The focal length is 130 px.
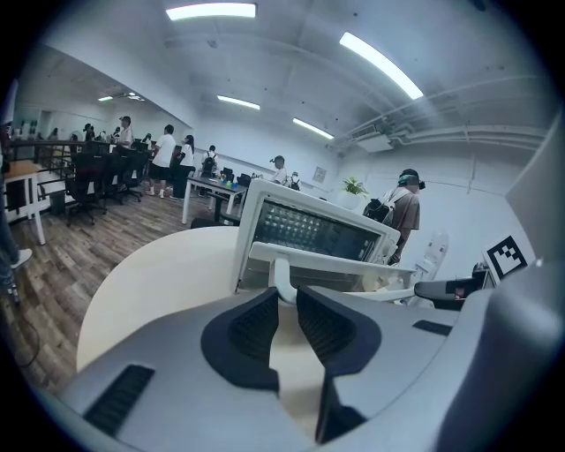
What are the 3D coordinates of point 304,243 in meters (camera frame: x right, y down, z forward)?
(0.082, 0.084, 0.544)

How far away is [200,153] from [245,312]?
5129 millimetres

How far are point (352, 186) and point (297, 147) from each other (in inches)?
181.64

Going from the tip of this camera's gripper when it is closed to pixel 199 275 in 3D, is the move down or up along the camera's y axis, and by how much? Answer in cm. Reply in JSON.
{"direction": "down", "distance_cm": 8.5}

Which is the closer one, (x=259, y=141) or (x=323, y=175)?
(x=259, y=141)

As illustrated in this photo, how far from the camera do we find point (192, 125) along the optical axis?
3.220 meters

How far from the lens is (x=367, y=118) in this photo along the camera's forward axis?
2413 millimetres

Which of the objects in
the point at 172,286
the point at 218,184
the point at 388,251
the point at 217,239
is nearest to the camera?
the point at 172,286

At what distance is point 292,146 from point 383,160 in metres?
2.838

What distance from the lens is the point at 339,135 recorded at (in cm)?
349.6

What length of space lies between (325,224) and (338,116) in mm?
3850

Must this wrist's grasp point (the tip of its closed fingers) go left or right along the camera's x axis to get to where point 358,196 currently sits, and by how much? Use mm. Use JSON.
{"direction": "right", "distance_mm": 193}

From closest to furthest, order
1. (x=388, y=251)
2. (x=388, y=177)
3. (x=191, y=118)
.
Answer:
1. (x=388, y=251)
2. (x=388, y=177)
3. (x=191, y=118)

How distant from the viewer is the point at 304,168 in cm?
450.4

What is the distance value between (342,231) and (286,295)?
1.324 feet

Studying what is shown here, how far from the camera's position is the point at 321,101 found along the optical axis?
2.481 meters

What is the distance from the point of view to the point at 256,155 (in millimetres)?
4055

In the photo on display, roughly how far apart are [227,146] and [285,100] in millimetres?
2255

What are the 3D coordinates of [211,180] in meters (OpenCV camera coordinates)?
(-1.223, -0.713, 2.018)

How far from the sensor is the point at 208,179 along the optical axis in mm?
2035

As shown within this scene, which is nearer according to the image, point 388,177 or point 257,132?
point 388,177

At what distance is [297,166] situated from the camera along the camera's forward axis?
4.445 metres

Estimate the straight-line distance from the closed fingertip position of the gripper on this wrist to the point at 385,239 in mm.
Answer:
321

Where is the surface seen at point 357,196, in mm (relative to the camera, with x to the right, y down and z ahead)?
(194, -71, 327)

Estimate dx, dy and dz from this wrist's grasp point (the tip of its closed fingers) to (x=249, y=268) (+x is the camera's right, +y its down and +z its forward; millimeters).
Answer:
(-83, 46, 163)

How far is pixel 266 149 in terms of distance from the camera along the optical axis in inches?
159.39

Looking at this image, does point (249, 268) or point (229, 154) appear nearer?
point (249, 268)
